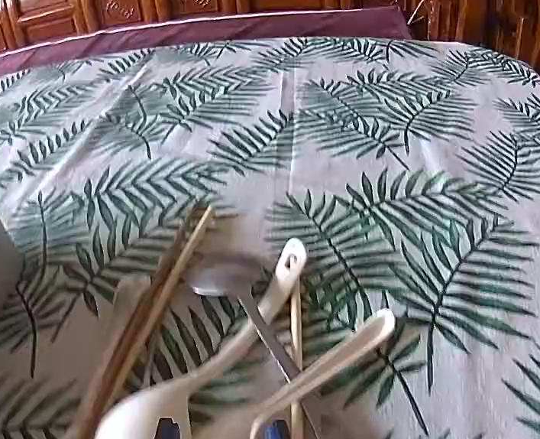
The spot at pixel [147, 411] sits 17.9 cm from the camera.
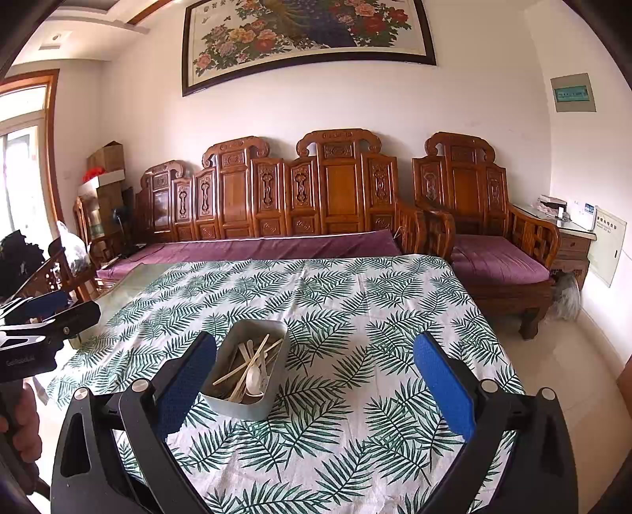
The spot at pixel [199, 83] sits 126.7 cm from the camera.
